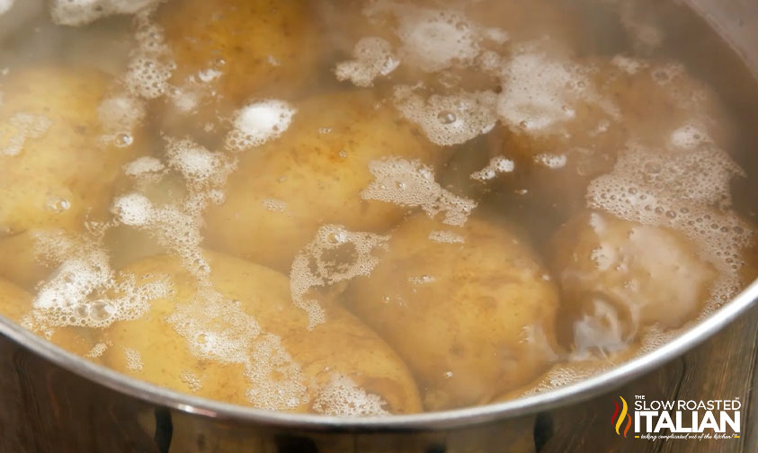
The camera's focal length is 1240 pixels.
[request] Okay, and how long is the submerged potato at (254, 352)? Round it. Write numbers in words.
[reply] Nine centimetres.
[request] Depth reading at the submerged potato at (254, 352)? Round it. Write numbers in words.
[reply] Thirty-six centimetres.
